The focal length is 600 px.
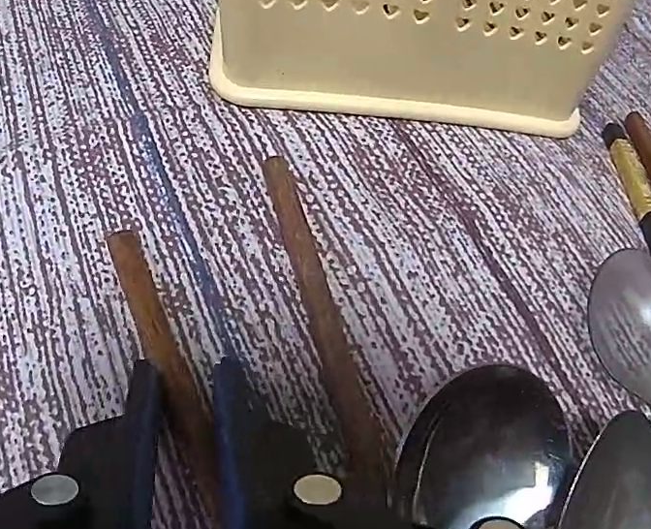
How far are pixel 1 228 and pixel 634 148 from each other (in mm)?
213

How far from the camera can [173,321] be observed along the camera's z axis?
0.445ft

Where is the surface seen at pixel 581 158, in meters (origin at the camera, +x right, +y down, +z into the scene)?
(0.091, -0.034, 0.192)

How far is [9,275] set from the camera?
134mm

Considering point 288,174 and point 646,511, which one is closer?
point 646,511

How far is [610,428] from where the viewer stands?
0.386 ft

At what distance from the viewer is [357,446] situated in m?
0.127

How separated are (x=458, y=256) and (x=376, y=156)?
1.57 inches

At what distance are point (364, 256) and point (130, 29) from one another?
0.121 metres

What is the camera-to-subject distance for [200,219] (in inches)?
6.03

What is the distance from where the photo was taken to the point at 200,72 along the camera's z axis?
18.6 cm

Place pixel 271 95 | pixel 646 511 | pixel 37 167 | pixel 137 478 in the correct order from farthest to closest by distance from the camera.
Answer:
1. pixel 271 95
2. pixel 37 167
3. pixel 646 511
4. pixel 137 478

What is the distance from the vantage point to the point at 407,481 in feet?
0.355

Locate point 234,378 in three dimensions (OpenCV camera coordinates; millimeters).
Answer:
(-17, 22, 114)

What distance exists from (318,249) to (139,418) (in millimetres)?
72

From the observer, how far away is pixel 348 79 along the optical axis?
17.6 centimetres

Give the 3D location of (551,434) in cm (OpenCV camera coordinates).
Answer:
(4.8, 3.5, 11.5)

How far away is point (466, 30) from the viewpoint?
0.161 metres

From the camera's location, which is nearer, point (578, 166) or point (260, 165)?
point (260, 165)

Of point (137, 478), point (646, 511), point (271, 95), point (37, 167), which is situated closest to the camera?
point (137, 478)

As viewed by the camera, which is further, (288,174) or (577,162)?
(577,162)

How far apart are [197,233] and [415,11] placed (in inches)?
3.45

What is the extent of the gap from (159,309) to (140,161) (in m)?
0.049
